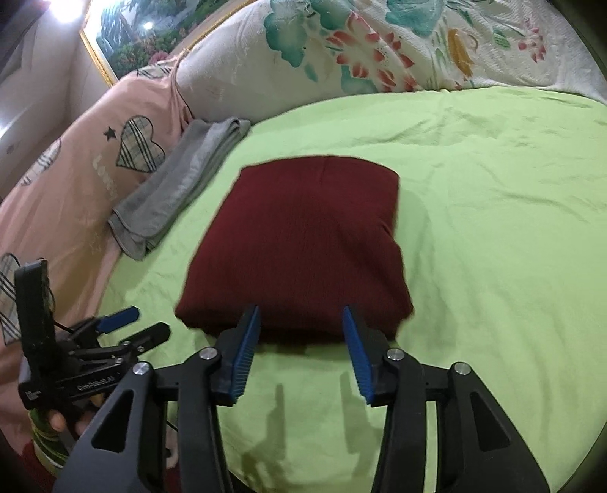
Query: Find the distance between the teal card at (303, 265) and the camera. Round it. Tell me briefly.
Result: I can't spot any teal card.
Query: Kindly provide the distance between the maroon sweater at (304, 243) and pixel (315, 117). Round it. Tell me briefly.
Result: roughly 43 cm
